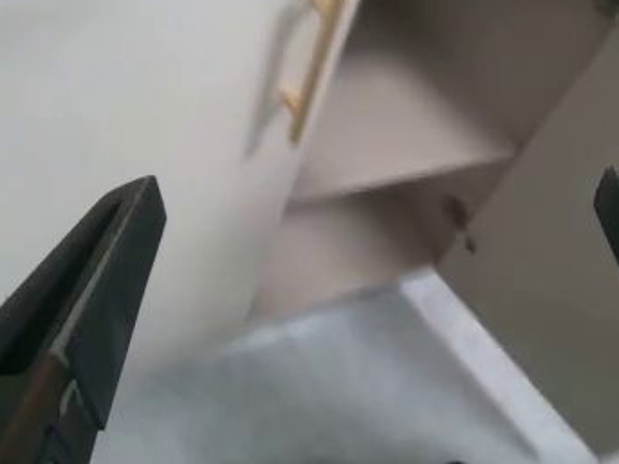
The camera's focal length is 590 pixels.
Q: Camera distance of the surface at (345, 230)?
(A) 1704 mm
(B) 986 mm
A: B
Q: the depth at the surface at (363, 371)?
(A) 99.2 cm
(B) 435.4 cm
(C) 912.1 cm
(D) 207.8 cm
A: A
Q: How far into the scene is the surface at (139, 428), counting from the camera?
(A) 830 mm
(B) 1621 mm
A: A
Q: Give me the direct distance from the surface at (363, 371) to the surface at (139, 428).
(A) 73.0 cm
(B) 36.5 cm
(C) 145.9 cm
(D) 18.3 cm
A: B
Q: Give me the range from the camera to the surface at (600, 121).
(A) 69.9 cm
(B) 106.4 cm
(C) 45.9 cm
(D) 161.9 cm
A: A
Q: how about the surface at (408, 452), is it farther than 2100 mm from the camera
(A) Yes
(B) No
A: B
